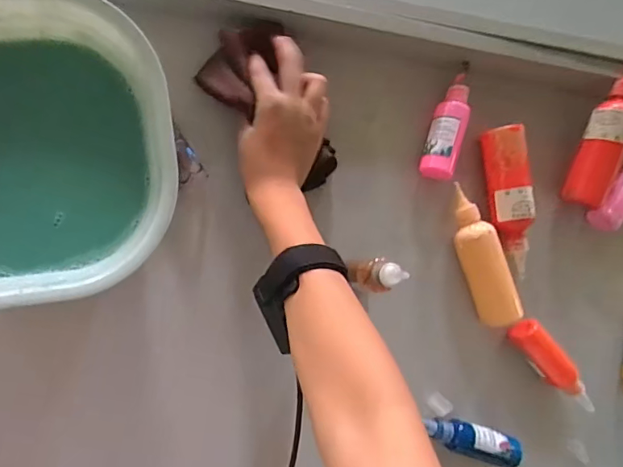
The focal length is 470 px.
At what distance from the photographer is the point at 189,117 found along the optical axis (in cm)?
45.0

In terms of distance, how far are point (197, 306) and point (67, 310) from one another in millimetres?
126

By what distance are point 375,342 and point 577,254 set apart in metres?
0.335

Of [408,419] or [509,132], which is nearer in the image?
[408,419]

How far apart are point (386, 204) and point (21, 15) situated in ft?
1.190

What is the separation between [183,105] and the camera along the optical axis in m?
0.449

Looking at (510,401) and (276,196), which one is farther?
(510,401)

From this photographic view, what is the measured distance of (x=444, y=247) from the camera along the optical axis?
489 millimetres

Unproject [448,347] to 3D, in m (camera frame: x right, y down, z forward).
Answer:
(0.136, 0.117, 0.491)

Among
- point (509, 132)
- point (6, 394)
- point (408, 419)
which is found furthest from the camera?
point (509, 132)

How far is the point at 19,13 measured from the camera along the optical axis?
0.356 meters

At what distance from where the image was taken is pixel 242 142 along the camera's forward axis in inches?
16.38

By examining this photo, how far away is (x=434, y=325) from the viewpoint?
1.596 feet

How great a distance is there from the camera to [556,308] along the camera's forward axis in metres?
0.542

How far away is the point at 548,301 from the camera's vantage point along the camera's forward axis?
542 mm

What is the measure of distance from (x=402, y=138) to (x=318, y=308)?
0.240 meters

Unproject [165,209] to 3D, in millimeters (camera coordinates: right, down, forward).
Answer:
(-116, -18, 360)

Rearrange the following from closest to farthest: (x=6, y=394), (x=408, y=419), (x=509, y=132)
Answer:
(x=408, y=419)
(x=6, y=394)
(x=509, y=132)

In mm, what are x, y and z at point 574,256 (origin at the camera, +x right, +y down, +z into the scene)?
(273, 27, 539)

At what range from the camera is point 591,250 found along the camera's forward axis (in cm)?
53.8

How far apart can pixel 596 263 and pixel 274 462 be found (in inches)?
15.54

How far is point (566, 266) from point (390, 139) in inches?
9.20

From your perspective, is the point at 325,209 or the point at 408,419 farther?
the point at 325,209
